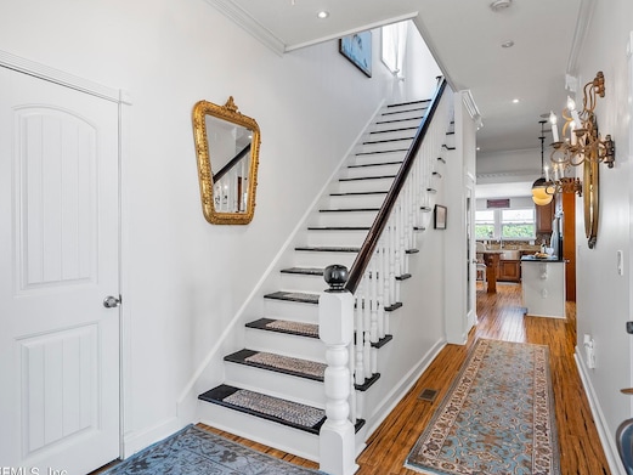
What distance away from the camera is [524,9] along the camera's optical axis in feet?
9.59

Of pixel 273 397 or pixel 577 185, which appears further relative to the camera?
pixel 577 185

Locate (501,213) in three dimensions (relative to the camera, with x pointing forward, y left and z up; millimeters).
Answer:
(13193, -6261, 821)

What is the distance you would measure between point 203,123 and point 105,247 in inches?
41.9

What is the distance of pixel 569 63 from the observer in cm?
382

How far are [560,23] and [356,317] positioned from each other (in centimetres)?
286

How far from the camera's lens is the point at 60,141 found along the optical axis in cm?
199

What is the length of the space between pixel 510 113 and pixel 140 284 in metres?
5.40

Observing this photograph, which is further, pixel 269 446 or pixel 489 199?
pixel 489 199

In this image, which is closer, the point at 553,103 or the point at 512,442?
the point at 512,442

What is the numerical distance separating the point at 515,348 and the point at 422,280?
161 centimetres

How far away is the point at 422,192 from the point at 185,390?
8.57ft

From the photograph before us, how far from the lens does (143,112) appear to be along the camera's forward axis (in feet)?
7.81

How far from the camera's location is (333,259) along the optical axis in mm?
3613

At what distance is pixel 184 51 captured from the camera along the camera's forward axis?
2.63 metres

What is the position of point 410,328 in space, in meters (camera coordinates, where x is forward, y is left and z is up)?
(3.36, -0.81, -0.78)

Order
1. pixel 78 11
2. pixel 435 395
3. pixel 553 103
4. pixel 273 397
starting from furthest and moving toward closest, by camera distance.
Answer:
pixel 553 103, pixel 435 395, pixel 273 397, pixel 78 11

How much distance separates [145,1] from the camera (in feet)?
7.82

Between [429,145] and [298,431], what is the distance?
2921 millimetres

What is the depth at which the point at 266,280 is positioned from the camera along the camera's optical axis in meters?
3.43

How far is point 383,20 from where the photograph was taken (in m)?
3.01

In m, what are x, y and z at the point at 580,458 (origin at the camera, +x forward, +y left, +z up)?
(2.23, -1.52, -1.27)

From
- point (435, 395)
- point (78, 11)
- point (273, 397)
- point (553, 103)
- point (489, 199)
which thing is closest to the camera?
point (78, 11)
